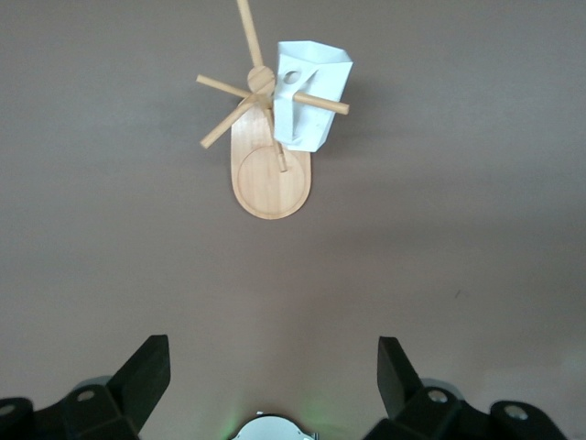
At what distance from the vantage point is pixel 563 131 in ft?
2.087

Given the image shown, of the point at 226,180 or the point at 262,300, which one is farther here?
the point at 262,300

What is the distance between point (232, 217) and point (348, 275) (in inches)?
9.62

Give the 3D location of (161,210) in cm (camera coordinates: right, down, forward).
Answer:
(-24.2, -2.4, 63.7)

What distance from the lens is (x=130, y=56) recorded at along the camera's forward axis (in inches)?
22.86

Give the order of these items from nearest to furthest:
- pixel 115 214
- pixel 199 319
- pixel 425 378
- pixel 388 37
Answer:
pixel 388 37
pixel 115 214
pixel 199 319
pixel 425 378

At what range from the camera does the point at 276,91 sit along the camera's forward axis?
34.3cm

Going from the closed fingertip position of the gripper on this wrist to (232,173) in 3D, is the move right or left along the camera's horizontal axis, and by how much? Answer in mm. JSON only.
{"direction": "left", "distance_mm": 101}

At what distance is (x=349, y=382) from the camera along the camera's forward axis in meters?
0.729

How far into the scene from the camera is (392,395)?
0.417 ft

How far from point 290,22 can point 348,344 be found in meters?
0.597

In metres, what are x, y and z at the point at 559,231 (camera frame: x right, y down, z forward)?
(0.508, 0.014, 0.677)

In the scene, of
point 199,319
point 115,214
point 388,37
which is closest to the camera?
point 388,37

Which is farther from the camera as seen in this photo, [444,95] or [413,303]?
[413,303]

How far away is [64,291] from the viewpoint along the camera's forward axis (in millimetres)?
662

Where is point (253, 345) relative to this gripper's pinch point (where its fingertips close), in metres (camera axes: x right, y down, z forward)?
(-0.074, 0.177, 0.537)

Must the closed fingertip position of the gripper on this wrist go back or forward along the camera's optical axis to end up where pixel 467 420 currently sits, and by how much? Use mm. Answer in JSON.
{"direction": "back", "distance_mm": 64}

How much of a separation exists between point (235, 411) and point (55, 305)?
0.411 m

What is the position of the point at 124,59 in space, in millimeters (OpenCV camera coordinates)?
(-284, -272, 581)

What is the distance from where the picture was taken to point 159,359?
14.2 centimetres

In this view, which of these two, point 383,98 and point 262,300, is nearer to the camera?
point 383,98

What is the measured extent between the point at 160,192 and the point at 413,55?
49.7cm

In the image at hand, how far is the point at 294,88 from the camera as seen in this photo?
0.342 m

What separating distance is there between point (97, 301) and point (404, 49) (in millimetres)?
716

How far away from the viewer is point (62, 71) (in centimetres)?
58.1

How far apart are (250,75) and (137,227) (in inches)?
17.01

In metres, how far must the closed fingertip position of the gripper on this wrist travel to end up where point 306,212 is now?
0.492
